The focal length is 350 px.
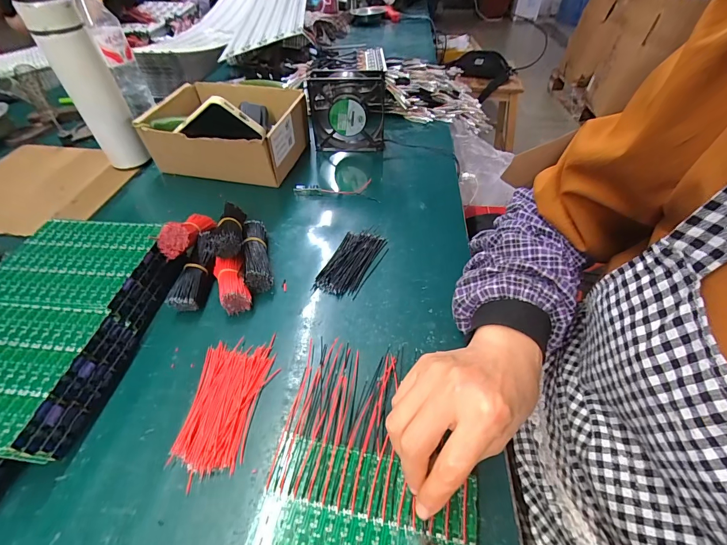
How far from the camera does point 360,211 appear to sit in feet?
1.638

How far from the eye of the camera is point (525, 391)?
0.778ft

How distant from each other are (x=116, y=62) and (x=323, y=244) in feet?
1.712

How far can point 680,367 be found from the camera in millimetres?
190

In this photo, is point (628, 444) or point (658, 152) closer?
point (658, 152)

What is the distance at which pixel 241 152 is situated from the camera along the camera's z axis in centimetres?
50.7

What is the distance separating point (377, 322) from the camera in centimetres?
36.8

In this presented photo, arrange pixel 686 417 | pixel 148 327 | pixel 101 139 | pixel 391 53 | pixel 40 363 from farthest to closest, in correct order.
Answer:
pixel 391 53 > pixel 101 139 > pixel 148 327 > pixel 40 363 > pixel 686 417

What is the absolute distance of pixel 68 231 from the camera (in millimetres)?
405

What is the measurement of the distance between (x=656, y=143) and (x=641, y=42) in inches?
75.61

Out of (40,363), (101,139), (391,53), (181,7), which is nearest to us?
(40,363)

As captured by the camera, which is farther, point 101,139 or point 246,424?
point 101,139

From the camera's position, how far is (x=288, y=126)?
20.88 inches

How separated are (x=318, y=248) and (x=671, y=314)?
34.8 cm

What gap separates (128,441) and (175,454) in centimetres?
4.8

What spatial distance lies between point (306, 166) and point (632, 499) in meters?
0.595

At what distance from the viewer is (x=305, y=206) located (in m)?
0.519

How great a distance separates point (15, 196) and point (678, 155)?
768 mm

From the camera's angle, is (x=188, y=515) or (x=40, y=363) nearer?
(x=188, y=515)

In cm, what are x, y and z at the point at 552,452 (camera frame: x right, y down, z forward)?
(17.0, 16.2, 31.5)

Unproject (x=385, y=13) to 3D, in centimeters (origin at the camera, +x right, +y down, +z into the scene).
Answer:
(7.9, -93.7, 126.2)

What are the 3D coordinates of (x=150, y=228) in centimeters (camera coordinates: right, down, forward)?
(-24.8, -5.1, 40.8)

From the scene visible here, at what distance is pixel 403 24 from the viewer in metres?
1.245
